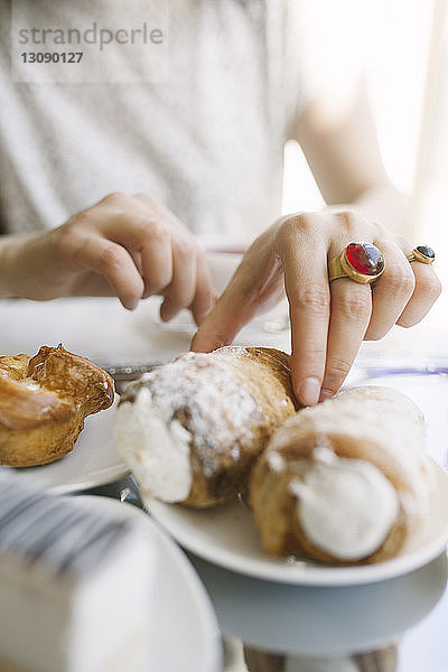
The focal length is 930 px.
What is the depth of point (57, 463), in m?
0.449
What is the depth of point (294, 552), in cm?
37.2
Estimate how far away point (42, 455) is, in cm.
44.0
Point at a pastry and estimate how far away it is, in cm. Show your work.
Position in the image: (344, 478)
Edge pixels: (263, 546), (422, 418)
Apparent size = √((422 − 263)² + (546 − 418)²) = 204 px
Actual size ≈ 8.0 cm
Depth = focal length × actual size / apparent size = 930 × 8.0 / 204 = 36.5 cm
